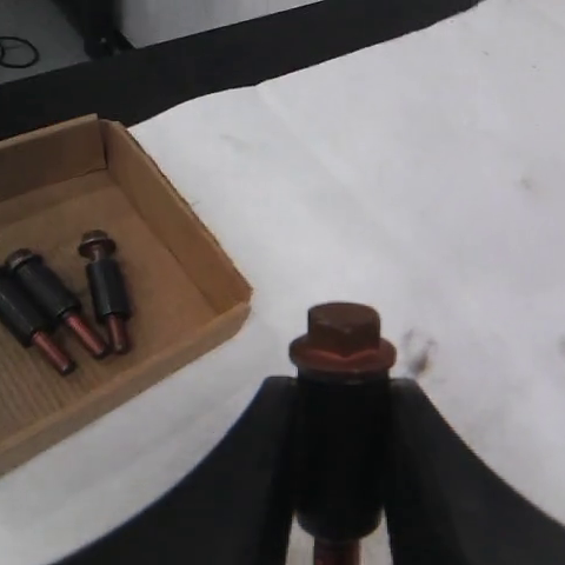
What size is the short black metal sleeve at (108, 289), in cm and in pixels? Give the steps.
Real span ≈ 3.2 cm
Edges: (102, 259), (113, 315)
Span in the image = sqrt((113 - 102)^2 + (315 - 259)^2) = 57 px
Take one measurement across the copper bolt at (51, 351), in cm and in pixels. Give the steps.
Real span ≈ 2.6 cm
Edges: (34, 334), (71, 371)
Span in the image = sqrt((71 - 34)^2 + (371 - 334)^2) = 52 px
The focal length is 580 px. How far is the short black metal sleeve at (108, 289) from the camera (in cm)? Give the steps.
Distance from the camera = focal length * real span / span in the image = 580 * 3.2 / 57 = 32.6 cm
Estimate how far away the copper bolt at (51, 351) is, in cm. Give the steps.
Distance from the camera = focal length * real span / span in the image = 580 * 2.6 / 52 = 29.0 cm
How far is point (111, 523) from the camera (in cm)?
27.2
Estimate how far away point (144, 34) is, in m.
1.285
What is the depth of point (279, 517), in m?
0.094
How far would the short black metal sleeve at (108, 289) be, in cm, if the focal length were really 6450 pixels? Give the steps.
Distance from the camera = focal length * real span / span in the image = 6450 * 3.2 / 57 = 362.1 cm
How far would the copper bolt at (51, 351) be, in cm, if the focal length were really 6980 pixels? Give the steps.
Distance from the camera = focal length * real span / span in the image = 6980 * 2.6 / 52 = 349.0 cm
